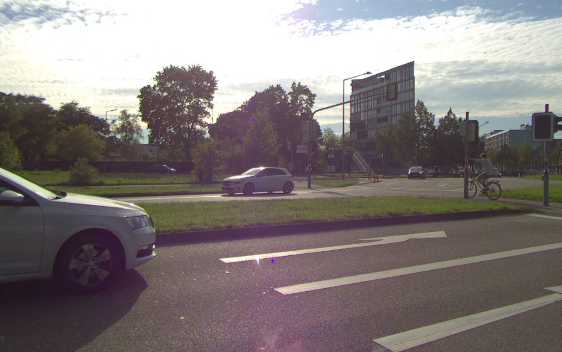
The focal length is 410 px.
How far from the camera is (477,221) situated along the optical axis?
33.5ft

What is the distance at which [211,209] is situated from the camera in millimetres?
9811

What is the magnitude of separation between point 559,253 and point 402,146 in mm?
68080

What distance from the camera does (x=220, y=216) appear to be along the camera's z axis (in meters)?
8.62

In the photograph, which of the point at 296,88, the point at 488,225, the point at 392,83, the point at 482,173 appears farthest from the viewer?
the point at 296,88

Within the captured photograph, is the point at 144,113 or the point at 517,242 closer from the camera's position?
the point at 517,242

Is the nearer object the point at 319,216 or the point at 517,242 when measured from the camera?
the point at 517,242

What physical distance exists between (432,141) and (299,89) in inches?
989

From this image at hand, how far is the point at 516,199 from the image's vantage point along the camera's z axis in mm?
15977

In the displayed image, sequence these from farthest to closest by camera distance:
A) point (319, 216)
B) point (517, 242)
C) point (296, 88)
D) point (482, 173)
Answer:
1. point (296, 88)
2. point (482, 173)
3. point (319, 216)
4. point (517, 242)

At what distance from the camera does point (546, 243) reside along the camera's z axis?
7807 millimetres

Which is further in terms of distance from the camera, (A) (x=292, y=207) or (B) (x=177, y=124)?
(B) (x=177, y=124)

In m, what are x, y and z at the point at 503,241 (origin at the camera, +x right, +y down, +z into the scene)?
(4.00, 1.11, 7.81)

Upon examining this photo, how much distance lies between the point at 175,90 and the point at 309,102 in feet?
79.6

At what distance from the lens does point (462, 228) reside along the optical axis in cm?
931

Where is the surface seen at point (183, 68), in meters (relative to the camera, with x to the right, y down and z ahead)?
(-18.20, -19.27, 75.83)

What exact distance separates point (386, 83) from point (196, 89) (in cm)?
5384

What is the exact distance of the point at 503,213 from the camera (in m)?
11.9

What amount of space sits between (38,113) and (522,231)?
270ft

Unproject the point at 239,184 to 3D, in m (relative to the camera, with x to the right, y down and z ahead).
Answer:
(-2.25, 0.43, 21.82)

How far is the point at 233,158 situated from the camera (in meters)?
36.3

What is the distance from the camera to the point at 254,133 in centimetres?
4096

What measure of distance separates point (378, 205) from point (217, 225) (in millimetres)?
5110
